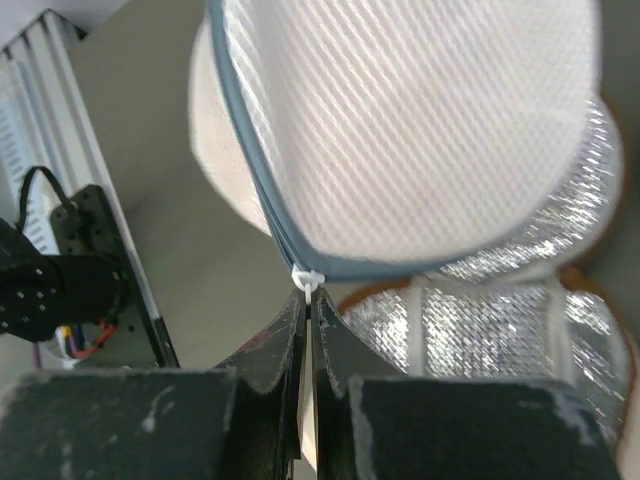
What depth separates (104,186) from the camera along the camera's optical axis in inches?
15.17

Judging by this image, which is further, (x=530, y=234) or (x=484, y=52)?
(x=530, y=234)

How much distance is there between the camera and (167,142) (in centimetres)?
36.5

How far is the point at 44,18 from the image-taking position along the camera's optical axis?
424 millimetres

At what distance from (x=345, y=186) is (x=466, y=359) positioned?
0.172 m

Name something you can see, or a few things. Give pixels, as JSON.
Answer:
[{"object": "grey-blue zipper", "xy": [260, 190]}]

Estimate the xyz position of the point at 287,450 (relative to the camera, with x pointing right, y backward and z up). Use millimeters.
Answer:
(-5, -57, -30)

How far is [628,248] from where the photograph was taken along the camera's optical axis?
0.792ft

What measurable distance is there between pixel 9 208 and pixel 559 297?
52.8cm

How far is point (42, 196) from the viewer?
0.410 metres

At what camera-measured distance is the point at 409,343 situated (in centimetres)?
25.8

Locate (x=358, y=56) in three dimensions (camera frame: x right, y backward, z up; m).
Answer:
(0.012, -0.126, 0.060)

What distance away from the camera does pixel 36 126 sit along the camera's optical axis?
1.371ft

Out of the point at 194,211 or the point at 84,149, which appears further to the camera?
the point at 84,149

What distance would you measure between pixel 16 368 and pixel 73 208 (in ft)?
0.638

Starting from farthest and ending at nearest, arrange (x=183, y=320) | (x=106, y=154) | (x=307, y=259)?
(x=106, y=154) → (x=183, y=320) → (x=307, y=259)

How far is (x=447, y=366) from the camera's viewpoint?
24.9cm
